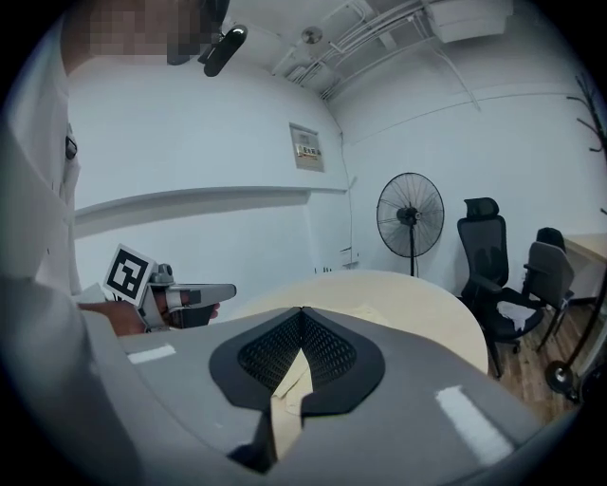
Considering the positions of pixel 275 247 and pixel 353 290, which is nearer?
pixel 353 290

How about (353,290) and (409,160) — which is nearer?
(353,290)

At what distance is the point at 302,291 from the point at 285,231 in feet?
2.435

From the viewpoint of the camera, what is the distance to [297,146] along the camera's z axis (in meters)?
1.359

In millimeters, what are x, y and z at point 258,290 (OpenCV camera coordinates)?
(-421, 488, 1190)

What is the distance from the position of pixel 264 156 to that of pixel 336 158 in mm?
1007

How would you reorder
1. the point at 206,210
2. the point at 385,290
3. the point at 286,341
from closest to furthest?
the point at 286,341
the point at 385,290
the point at 206,210

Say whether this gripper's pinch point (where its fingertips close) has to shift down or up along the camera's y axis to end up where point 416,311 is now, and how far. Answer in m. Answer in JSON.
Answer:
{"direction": "down", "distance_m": 0.221}

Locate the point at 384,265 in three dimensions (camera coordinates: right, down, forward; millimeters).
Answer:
(1000, 371, 1660)

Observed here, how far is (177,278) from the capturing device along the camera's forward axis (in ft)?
2.651

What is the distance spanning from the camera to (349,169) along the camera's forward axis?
1809 millimetres

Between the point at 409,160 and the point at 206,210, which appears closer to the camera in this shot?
the point at 206,210

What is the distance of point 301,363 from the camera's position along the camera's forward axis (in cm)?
31.7

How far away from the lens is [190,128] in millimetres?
715

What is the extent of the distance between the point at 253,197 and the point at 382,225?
3.703 feet

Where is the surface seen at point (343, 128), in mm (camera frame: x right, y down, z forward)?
(537, -1518, 1704)

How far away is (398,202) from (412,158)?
0.641 metres

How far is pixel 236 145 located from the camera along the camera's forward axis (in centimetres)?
94.9

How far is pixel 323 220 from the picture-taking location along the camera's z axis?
1.608m

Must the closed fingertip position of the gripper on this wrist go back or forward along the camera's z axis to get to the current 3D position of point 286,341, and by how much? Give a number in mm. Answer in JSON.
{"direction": "back", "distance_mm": 24}

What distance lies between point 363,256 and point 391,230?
791 mm

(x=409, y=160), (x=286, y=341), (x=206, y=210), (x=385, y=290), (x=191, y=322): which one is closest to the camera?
(x=286, y=341)

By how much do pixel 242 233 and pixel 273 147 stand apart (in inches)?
32.14

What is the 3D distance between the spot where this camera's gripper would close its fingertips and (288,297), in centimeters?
68.3

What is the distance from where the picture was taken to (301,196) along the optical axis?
4.985 feet

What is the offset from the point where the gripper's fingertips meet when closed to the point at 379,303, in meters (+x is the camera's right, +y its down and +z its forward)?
(0.312, 0.224, 0.412)

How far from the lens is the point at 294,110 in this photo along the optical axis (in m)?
1.306
